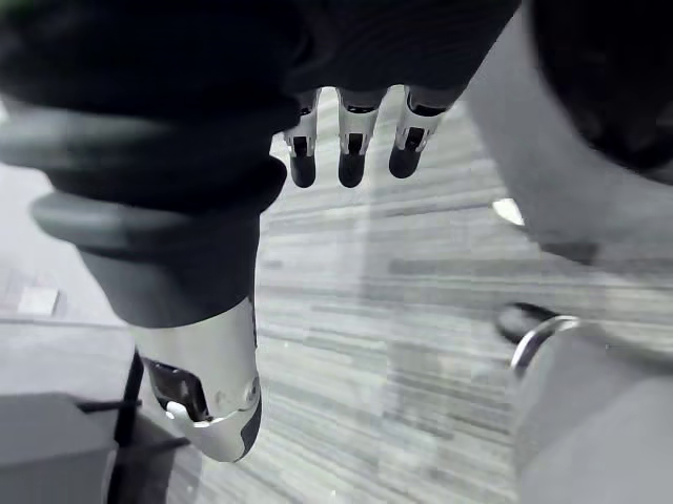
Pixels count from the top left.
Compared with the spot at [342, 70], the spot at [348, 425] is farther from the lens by 61.5 centimeters.
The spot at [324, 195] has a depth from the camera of 88.9 centimeters.
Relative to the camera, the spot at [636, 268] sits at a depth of 45.4 centimeters.
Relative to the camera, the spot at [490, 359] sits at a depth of 53.9 centimeters.
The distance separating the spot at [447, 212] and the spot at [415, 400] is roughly 37.5 centimeters.
